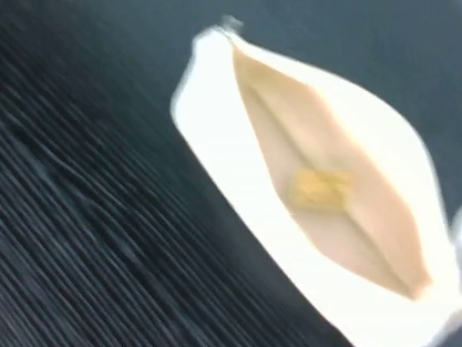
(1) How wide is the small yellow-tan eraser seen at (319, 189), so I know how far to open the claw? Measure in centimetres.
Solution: 2.5 cm
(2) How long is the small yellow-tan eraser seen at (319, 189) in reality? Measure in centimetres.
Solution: 3.5 cm
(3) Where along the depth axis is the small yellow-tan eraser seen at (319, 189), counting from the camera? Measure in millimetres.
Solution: 435 mm
